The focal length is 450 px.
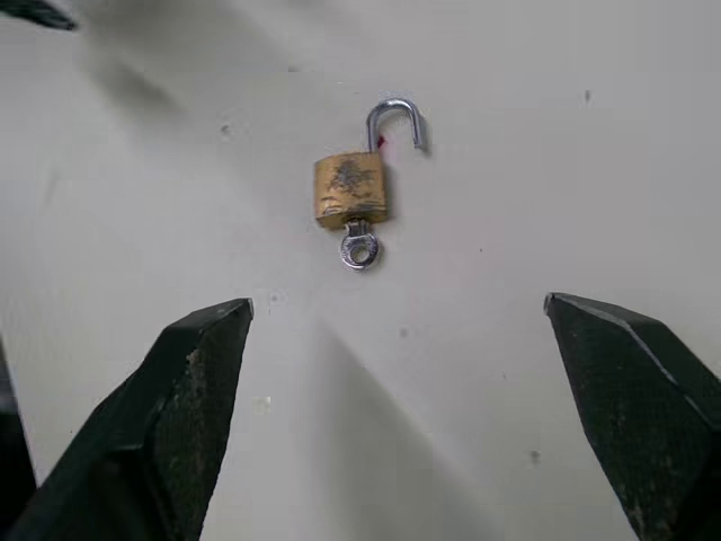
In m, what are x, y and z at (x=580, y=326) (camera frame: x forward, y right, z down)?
(0.088, 0.045, 0.011)

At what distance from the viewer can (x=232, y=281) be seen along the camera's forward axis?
14.9 cm

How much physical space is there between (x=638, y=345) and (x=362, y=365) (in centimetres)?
7.6

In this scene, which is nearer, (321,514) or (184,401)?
(184,401)

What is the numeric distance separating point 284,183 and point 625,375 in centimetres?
12.2

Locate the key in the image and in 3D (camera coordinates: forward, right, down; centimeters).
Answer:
(361, 247), at (14.4, 0.2, -0.7)

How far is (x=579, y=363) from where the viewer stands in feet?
0.291

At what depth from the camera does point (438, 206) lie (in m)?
0.144

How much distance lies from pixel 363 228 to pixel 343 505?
0.266 ft

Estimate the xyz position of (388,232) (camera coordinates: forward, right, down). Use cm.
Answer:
(14.5, 1.1, -1.2)

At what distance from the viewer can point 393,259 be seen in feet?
0.462

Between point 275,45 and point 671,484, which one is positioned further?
point 275,45

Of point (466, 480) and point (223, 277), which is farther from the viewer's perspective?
point (223, 277)

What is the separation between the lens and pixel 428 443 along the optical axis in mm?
118

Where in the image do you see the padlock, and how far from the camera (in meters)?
(350, 189), 0.142 meters

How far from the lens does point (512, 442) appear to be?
0.110 m

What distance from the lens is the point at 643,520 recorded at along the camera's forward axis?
0.069 meters

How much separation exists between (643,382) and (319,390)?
8.5 cm

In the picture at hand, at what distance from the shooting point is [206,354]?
2.94 inches
